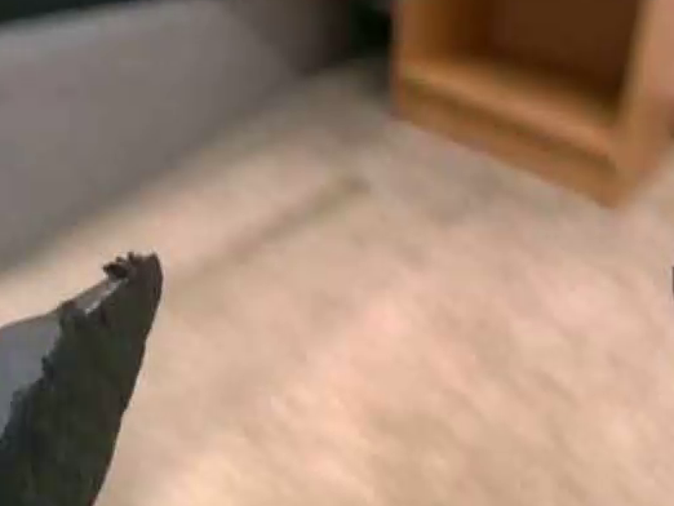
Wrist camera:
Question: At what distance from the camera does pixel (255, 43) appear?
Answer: Around 1037 millimeters.

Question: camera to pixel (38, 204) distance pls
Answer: Around 696 millimeters.

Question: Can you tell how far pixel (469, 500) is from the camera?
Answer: Around 481 millimeters.

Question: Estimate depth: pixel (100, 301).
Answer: Around 101 millimeters.

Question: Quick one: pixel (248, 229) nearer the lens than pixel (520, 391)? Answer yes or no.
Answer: No.

